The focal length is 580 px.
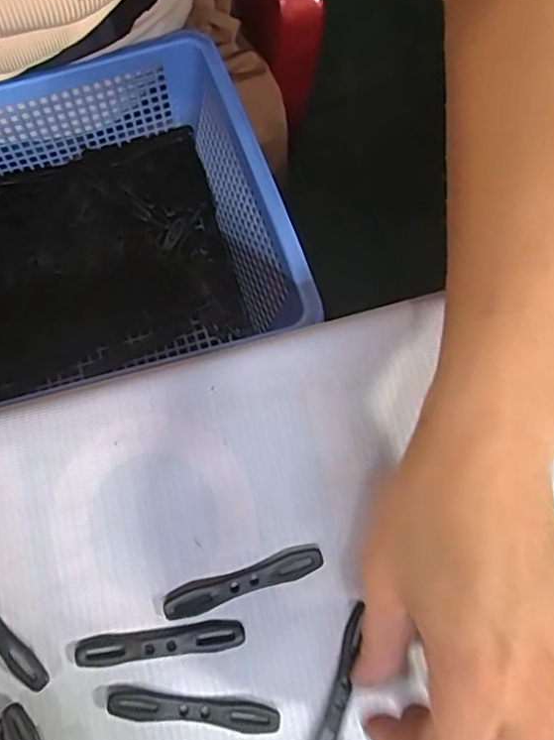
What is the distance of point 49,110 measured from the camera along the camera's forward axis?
14.72 inches

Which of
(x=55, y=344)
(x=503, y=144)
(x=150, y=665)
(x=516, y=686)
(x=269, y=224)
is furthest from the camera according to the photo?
(x=55, y=344)

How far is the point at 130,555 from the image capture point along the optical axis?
254 millimetres

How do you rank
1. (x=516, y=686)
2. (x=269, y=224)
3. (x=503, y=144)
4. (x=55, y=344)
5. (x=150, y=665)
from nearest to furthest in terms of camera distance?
1. (x=516, y=686)
2. (x=503, y=144)
3. (x=150, y=665)
4. (x=269, y=224)
5. (x=55, y=344)

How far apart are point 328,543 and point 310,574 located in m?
0.01

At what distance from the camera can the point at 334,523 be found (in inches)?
10.42

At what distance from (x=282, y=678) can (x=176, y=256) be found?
0.28 m

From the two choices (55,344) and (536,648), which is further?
(55,344)

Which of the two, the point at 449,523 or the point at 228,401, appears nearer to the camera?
the point at 449,523

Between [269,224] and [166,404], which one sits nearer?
[166,404]

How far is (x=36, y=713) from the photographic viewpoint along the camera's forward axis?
245 mm

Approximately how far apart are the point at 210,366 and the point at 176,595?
0.10m

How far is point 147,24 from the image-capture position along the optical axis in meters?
0.35

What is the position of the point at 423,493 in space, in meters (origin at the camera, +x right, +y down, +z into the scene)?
(0.048, 0.040, 0.206)

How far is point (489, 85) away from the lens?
0.23 metres

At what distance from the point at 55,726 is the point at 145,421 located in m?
0.12

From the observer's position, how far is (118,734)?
0.819ft

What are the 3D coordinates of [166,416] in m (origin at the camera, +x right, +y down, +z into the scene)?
(-0.050, 0.019, 0.258)

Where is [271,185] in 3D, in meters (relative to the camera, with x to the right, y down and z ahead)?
(-0.004, -0.113, 0.340)

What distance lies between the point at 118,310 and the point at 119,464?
0.597ft

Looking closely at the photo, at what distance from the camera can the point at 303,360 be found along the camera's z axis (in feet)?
0.89

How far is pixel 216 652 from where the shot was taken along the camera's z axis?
25.5cm

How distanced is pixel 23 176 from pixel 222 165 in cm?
15.7
